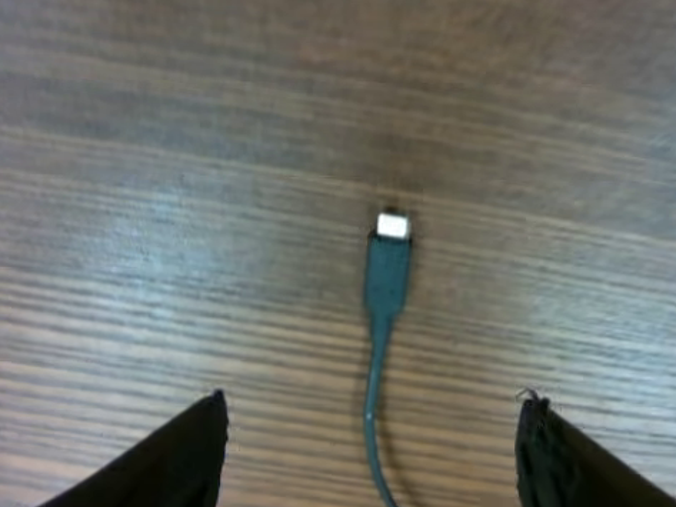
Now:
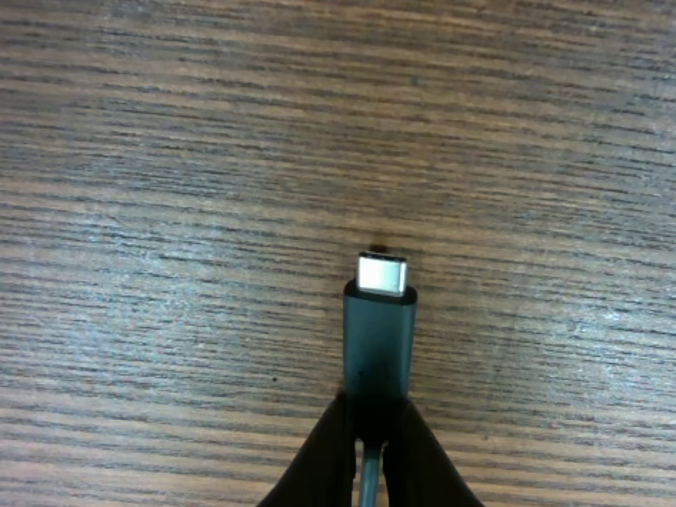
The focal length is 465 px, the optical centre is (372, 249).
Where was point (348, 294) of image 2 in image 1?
[370, 237]
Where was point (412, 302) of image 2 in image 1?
[411, 244]
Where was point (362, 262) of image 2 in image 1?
[384, 216]
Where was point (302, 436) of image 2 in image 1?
[333, 335]
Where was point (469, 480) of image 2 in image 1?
[444, 375]
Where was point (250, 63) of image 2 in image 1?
[329, 93]
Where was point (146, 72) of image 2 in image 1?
[267, 94]
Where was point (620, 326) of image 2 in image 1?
[545, 269]
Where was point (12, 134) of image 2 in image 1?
[179, 125]
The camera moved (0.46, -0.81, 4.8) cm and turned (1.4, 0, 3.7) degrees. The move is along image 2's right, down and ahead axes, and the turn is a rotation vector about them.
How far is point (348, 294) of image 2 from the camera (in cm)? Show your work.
Same point in image 1: (370, 237)
Lens distortion: small
With the camera's turn undone = (370, 237) rotated by (-1.4, 0, -3.7) degrees = (370, 249)
Disparity in y = 249 - 294 = -45 px
Pixels from centre = 249 - 249 = 0 px
Depth = (focal length * move down - pixels from centre * move ahead) / disparity = (465 * (-0.81) - 0 * 4.8) / (-45) = (-376.65 - 0) / (-45) = -376.65 / (-45) = 8.4 cm
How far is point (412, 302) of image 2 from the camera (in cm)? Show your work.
Same point in image 1: (411, 244)
Lens distortion: small
With the camera's turn undone = (411, 244) rotated by (-1.4, 0, -3.7) degrees = (411, 253)
Disparity in y = 253 - 302 = -49 px
Pixels from centre = 253 - 249 = 4 px
Depth = (focal length * move down - pixels from centre * move ahead) / disparity = (465 * (-0.81) - 4 * 4.8) / (-49) = (-376.65 - 19.2) / (-49) = -395.85 / (-49) = 8.1 cm
